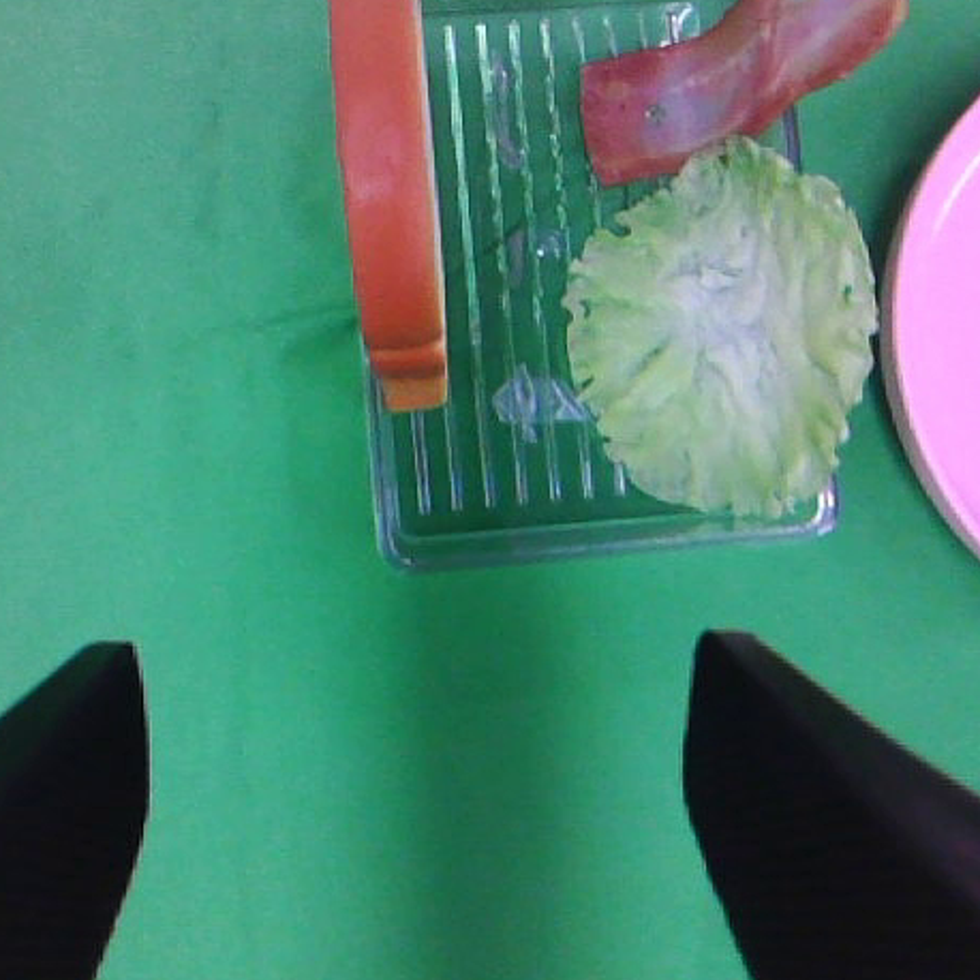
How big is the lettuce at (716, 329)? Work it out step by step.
Real span ≈ 11.1 cm
Opposite edges: (658, 498), (777, 154)
Apparent span = √((777 − 658)² + (498 − 154)²) = 364 px
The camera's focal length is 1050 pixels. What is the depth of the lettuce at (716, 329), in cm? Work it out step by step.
Depth = focal length × real span ÷ apparent span = 1050 × 11.1 ÷ 364 = 32.0 cm
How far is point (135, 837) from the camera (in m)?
0.115
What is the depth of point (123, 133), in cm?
34.9
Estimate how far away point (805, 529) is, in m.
0.312
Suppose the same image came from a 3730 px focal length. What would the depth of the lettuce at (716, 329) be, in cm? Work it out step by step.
Depth = focal length × real span ÷ apparent span = 3730 × 11.1 ÷ 364 = 113.7 cm
